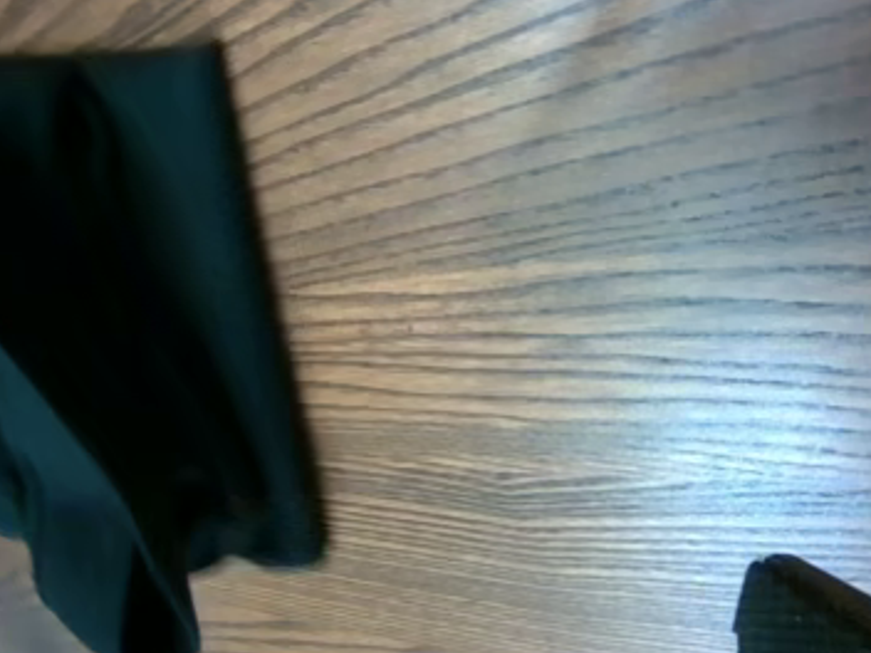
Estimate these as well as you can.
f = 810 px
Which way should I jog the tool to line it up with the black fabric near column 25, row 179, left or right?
left
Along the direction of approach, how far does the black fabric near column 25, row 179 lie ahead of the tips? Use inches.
7.7
